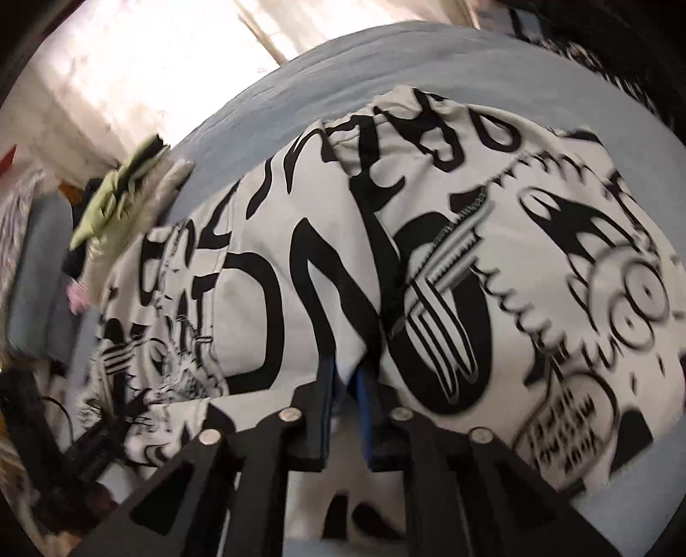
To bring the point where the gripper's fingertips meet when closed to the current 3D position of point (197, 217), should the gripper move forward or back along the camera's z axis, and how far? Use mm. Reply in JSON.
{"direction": "forward", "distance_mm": 76}

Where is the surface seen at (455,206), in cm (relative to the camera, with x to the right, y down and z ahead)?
(5.6, -4.3, 11.8)

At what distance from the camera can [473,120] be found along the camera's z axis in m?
0.130

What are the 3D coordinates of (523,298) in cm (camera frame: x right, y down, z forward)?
(7.2, 0.2, 8.7)

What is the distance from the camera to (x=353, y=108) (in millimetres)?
277

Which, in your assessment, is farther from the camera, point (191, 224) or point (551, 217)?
point (191, 224)

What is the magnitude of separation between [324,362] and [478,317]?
0.218 feet

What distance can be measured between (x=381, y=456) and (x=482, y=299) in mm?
71

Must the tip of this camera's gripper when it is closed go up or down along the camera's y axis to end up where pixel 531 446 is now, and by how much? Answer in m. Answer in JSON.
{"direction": "down", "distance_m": 0.022}

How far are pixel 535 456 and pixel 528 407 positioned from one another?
0.073 ft

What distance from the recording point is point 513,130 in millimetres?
112

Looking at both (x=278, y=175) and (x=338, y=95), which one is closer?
(x=278, y=175)

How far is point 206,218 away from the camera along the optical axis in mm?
196

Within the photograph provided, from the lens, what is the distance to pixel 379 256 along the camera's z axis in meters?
0.117

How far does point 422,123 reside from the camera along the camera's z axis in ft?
0.486

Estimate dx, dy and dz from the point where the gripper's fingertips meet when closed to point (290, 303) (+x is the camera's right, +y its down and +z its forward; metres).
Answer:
(-0.027, -0.031, 0.001)

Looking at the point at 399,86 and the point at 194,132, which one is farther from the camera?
the point at 194,132

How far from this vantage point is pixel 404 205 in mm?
133

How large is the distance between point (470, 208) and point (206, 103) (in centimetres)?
128.4

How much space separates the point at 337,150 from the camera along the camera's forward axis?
0.531 ft

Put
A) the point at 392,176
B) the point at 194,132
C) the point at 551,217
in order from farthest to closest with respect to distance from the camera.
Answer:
the point at 194,132, the point at 392,176, the point at 551,217

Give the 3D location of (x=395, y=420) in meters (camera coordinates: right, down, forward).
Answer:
(0.017, 0.040, 0.075)

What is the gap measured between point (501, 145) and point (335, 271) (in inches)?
4.97

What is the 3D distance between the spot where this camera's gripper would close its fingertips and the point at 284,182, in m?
0.118

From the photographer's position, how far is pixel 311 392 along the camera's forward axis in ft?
0.304

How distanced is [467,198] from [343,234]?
0.216 ft

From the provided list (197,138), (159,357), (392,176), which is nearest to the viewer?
(392,176)
